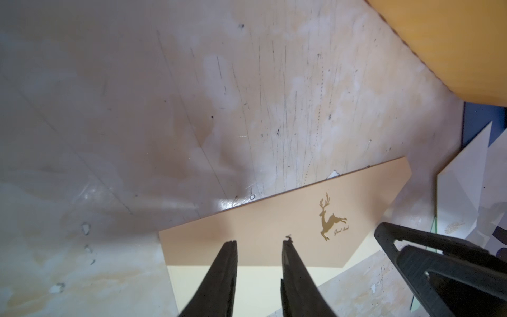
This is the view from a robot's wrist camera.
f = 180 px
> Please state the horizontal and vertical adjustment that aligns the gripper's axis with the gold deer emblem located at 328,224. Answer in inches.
right: 2.5, down: 1.4
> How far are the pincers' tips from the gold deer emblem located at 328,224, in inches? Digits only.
3.5
